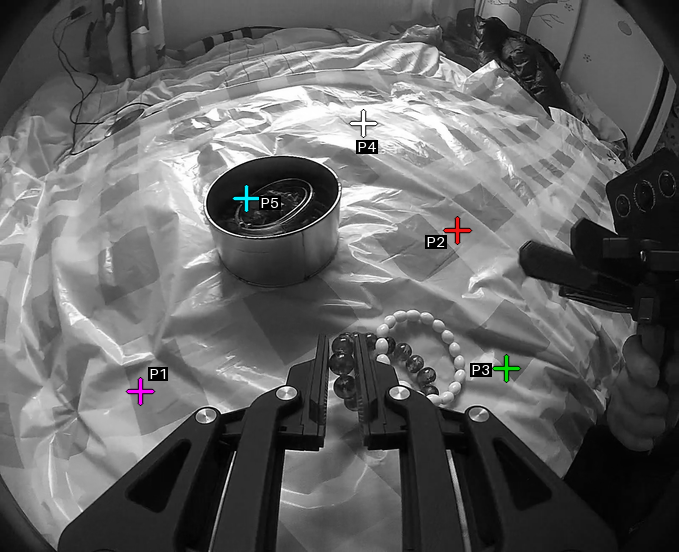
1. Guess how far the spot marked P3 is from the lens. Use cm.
14.8 cm
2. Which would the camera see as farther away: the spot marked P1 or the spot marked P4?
The spot marked P4
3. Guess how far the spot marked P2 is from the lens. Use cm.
22.0 cm
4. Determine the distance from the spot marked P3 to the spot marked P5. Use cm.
23.9 cm
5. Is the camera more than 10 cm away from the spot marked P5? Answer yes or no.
Yes
